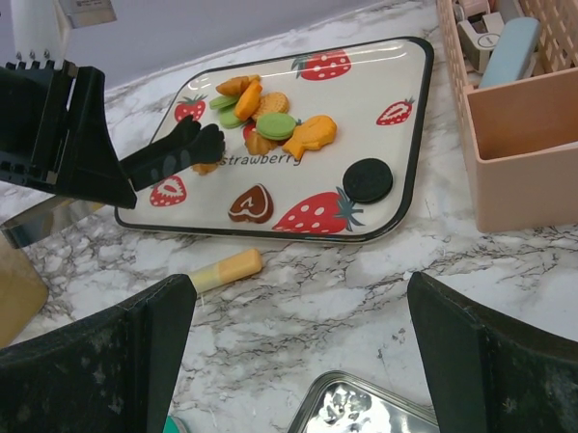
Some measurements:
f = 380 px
Prompt: In a mirrored copy of the camera image, which side of the black round cookie at <368, 178> would the brown heart cookie at <254, 206> appear on: right or left?
Response: Right

Prompt: Reading the image from its right edge, does the black round cookie at <368, 178> come later than the brown heart cookie at <254, 206>?
Response: No

